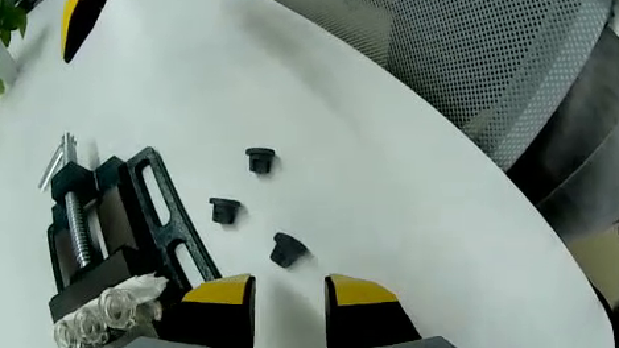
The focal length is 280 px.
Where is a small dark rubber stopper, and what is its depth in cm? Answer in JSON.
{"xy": [291, 249], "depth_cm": 14.4}
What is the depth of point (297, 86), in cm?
21.5
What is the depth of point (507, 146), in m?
0.152
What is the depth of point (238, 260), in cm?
15.4
